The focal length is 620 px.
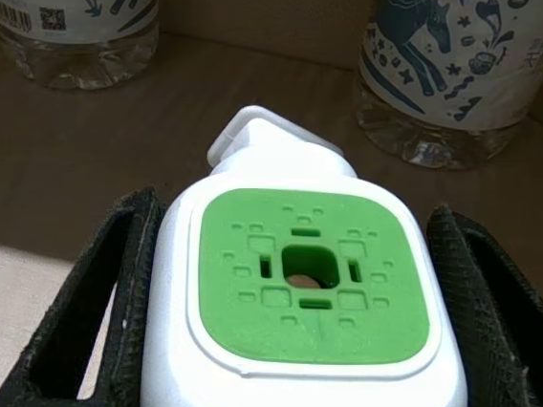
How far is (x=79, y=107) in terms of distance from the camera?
0.25 metres

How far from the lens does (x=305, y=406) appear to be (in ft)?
0.24

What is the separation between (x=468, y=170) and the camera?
24.9 cm

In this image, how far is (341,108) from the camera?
271 millimetres

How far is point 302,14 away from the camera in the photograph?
0.28m

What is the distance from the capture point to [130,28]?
0.25 m

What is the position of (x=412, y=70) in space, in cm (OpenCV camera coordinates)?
(4.9, -4.6, 22.3)

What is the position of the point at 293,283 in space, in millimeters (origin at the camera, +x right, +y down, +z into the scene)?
(3, 12, 93)

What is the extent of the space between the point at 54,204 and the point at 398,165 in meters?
0.13

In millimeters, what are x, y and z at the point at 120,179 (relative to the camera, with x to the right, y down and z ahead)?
(-55, -9, 222)

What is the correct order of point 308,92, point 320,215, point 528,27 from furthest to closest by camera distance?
point 308,92 > point 528,27 > point 320,215

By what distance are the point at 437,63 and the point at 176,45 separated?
130 millimetres

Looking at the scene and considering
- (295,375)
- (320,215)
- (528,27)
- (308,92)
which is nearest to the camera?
(295,375)

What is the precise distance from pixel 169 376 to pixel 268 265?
23 mm

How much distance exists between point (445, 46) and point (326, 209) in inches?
5.27

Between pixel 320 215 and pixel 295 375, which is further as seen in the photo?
pixel 320 215

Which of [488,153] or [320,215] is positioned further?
[488,153]

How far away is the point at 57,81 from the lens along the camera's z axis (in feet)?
0.83

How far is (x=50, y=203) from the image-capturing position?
21.0cm

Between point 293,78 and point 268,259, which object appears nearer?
point 268,259

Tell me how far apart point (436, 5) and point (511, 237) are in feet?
0.28

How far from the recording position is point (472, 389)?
8.9cm

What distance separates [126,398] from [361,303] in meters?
0.03
